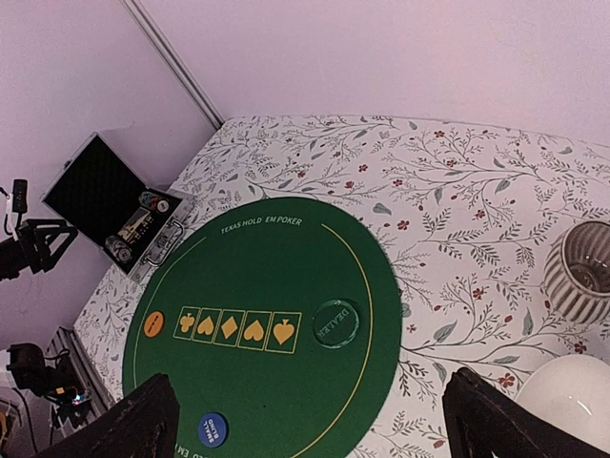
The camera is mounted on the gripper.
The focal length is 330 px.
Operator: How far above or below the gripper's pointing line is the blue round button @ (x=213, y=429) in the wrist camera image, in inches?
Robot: 11.7 inches down
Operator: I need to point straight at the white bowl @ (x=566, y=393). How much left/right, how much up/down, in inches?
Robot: 9.8 inches right, 5.9 inches down
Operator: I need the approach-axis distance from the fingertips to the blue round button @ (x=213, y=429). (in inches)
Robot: 5.7 inches
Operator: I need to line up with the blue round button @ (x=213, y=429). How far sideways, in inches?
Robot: 4.8 inches left
